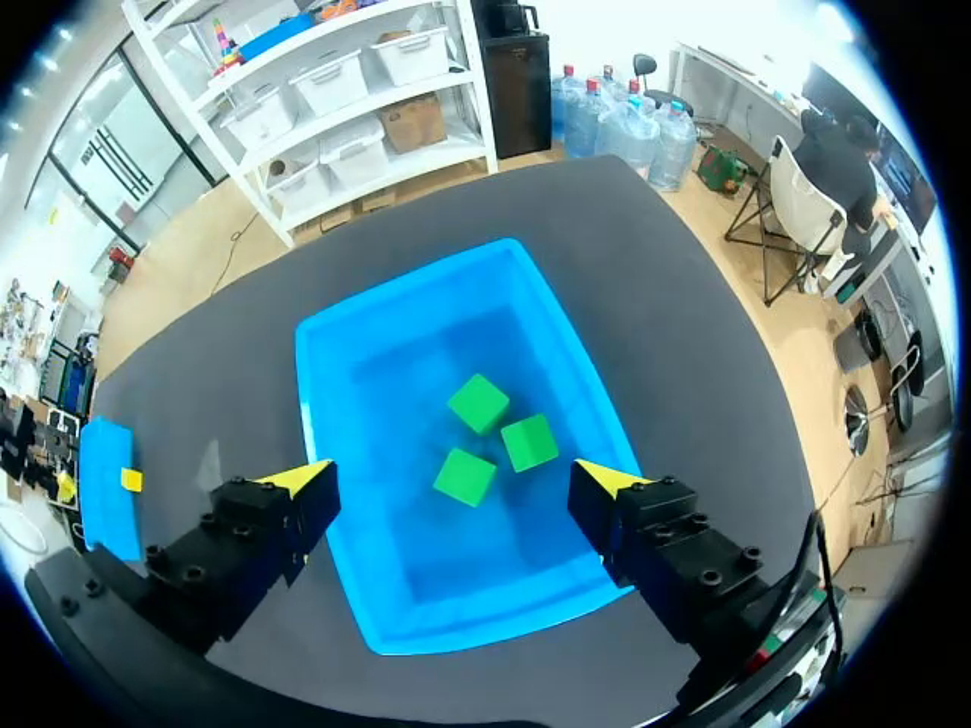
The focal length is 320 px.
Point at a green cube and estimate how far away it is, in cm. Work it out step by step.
Pixel: (531, 446)
Edge pixels: (507, 451), (551, 434)
Apparent size = √((551 - 507)² + (451 - 434)²) = 47 px
True size ≈ 2.9 cm
Distance from the camera = focal length · true size / apparent size = 320 · 2.9 / 47 = 19.7 cm
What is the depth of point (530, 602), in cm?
14.1
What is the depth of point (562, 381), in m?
0.205
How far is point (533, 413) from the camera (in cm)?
22.7
